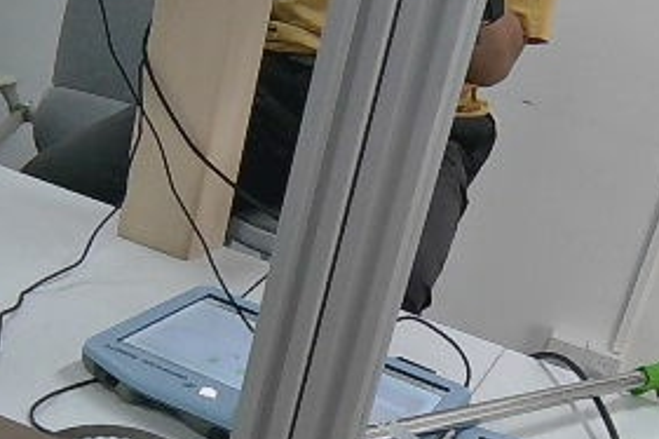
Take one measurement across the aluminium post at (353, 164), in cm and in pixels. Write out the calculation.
Physical size ≈ 6.4 cm
Edge pixels: (297, 150), (433, 184)
Size in the image = √((433 - 297)² + (184 - 150)²) = 140 px
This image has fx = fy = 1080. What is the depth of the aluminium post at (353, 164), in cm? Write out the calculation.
Depth = focal length × physical size / size in the image = 1080 × 6.4 / 140 = 49.4 cm
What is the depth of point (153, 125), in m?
1.198
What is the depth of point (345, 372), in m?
0.523
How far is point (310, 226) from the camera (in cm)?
50.4
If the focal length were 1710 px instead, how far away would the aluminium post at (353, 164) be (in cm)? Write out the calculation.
Depth = focal length × physical size / size in the image = 1710 × 6.4 / 140 = 78.2 cm
